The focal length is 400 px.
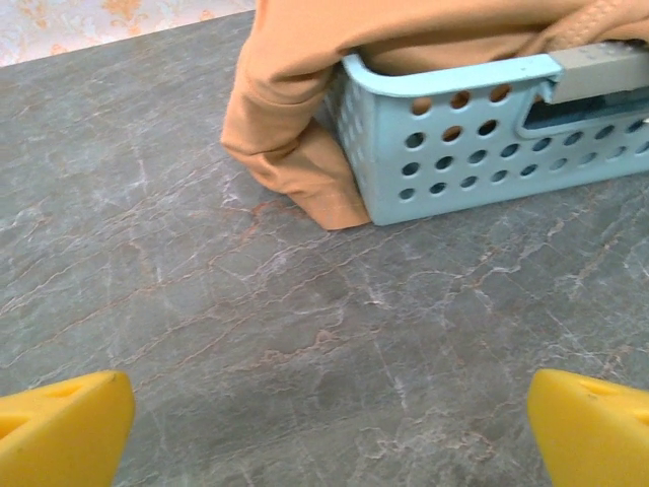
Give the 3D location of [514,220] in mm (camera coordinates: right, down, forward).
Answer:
(92, -10, 195)

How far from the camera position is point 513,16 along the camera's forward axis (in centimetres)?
13.5

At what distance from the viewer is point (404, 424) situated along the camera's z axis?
14.3 centimetres

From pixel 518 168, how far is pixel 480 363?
0.089m

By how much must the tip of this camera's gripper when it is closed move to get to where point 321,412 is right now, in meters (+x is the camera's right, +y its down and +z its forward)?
(-0.003, 0.030, 0.055)

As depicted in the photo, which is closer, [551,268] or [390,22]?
[390,22]

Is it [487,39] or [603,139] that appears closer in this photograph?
[487,39]

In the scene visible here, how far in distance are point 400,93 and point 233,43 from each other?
0.881 ft

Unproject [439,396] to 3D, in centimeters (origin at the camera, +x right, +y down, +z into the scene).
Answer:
(4.2, 5.9, 14.8)

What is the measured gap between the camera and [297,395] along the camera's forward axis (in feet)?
0.503

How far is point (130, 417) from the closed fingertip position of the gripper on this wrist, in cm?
4.8

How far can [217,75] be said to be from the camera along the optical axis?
0.308 meters

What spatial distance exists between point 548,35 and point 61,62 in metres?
0.386

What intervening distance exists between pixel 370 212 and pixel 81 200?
0.172 m

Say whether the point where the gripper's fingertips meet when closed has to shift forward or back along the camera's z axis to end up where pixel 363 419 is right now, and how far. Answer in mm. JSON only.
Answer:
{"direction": "forward", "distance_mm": 52}

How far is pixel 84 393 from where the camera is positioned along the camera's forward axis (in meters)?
0.078

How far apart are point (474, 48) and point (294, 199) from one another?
0.341ft

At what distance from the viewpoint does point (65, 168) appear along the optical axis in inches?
9.96

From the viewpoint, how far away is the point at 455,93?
0.134 meters

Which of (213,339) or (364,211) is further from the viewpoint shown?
(364,211)

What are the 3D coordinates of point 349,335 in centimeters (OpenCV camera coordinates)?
(0.9, 4.0, 16.6)

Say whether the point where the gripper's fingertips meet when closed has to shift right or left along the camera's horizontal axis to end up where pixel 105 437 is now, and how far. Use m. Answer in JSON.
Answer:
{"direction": "left", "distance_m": 0.048}

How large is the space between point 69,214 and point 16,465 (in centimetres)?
20.0

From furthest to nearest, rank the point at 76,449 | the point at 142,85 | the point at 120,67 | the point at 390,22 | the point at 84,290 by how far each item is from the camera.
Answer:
the point at 120,67 → the point at 142,85 → the point at 84,290 → the point at 390,22 → the point at 76,449

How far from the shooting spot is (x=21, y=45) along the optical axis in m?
0.358

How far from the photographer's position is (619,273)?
172 mm

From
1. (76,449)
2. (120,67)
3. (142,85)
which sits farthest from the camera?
(120,67)
